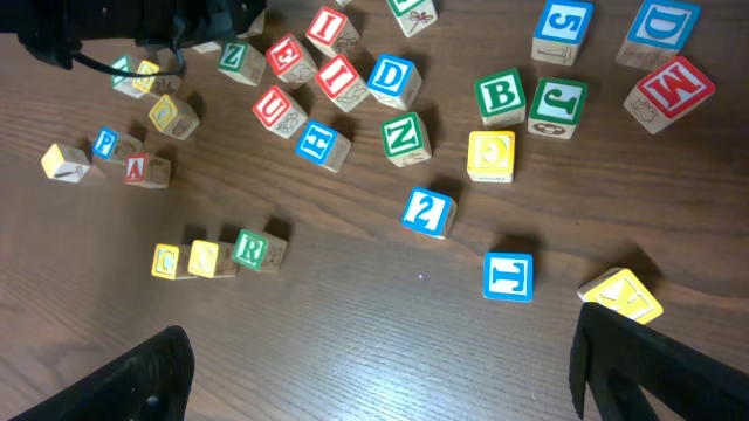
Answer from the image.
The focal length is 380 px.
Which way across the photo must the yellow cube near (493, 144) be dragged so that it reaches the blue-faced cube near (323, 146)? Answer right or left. left
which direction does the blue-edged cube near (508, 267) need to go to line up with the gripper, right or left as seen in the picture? left
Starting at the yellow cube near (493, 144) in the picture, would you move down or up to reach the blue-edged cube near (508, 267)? down
